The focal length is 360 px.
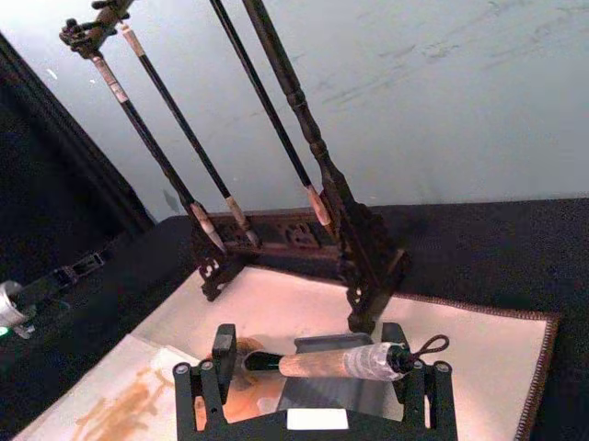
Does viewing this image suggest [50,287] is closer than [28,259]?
Yes

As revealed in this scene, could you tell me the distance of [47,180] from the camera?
0.973 meters

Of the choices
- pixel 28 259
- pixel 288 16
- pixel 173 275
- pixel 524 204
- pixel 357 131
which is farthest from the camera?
pixel 28 259

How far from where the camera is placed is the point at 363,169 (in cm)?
48.1

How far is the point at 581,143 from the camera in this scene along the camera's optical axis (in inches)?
12.31

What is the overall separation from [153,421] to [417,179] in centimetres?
39.0

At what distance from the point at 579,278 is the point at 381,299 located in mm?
150

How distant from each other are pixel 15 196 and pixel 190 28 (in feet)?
2.389

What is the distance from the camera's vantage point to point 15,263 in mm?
906

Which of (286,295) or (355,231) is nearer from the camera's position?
(355,231)

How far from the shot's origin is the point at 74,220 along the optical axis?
1.009 meters

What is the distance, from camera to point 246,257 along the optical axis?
0.538 meters

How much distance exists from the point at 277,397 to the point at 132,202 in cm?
95.1

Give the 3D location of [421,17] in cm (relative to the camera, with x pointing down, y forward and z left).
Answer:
(-18.6, 32.8, -11.8)

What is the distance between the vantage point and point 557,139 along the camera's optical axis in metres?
0.322

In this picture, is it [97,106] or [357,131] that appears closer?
[357,131]

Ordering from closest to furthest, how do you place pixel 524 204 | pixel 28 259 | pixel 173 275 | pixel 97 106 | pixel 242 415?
pixel 242 415 < pixel 524 204 < pixel 173 275 < pixel 97 106 < pixel 28 259

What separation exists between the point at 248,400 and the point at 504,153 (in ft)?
1.098

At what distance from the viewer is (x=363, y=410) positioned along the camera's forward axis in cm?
22.2

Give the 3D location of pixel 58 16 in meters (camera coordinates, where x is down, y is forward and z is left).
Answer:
(-0.406, 0.711, 0.463)

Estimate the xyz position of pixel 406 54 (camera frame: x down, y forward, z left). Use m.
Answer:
(-0.165, 0.357, -0.113)

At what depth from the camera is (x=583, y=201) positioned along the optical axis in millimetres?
327

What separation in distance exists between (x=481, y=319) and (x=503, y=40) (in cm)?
23.1
